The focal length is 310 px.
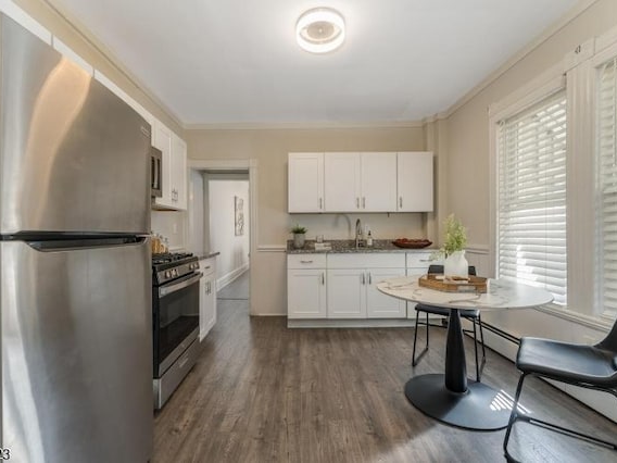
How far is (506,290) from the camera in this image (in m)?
2.02

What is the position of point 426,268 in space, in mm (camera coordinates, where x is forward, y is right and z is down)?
(3690, 1378, 440)

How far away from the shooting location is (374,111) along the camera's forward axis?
12.4 feet

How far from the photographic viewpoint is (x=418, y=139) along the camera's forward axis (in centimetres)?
420

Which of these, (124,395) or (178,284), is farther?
(178,284)

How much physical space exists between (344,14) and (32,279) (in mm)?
2256

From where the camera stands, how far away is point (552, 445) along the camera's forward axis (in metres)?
1.67

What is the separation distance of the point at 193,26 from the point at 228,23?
25 cm

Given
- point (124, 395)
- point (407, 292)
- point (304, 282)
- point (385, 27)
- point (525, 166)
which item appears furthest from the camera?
point (304, 282)

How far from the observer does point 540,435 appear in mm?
1751

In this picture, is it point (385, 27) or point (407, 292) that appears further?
point (385, 27)

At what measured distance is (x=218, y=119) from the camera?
3.99 meters

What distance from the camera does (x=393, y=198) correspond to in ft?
12.9

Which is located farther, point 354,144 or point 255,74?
point 354,144

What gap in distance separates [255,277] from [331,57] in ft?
9.00

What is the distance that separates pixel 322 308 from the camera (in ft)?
11.9

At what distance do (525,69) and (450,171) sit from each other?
4.62ft

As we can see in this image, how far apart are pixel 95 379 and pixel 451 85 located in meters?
3.62

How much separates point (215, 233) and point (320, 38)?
4.40 meters

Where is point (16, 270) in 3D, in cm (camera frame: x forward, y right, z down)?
(72, -69, 9)

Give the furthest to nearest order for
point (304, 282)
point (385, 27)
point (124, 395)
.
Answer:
point (304, 282) > point (385, 27) > point (124, 395)

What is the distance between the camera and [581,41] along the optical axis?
6.84 ft

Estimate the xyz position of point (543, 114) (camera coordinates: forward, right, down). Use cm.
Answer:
(247, 182, -91)
